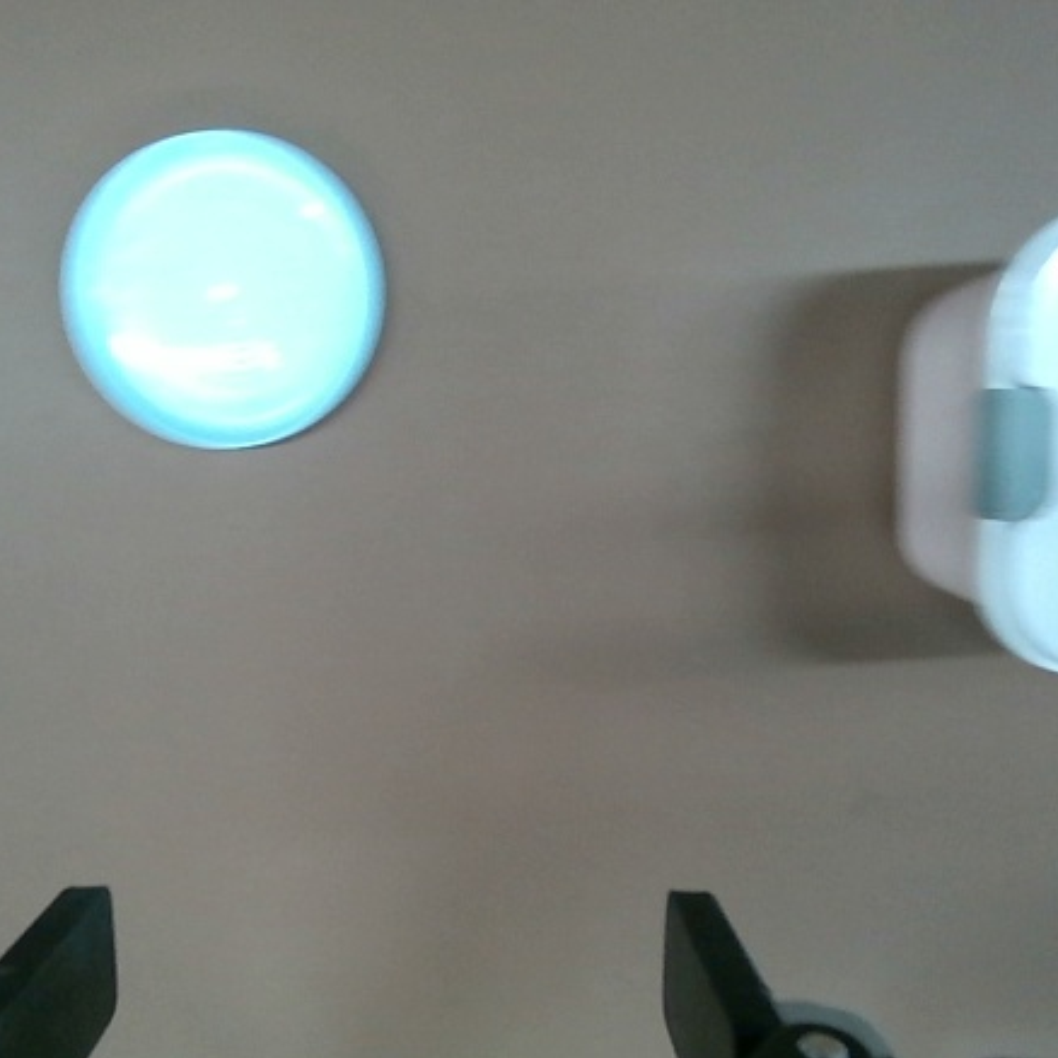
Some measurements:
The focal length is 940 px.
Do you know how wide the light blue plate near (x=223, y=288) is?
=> 19.5 cm
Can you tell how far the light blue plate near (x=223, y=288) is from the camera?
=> 57.6 cm
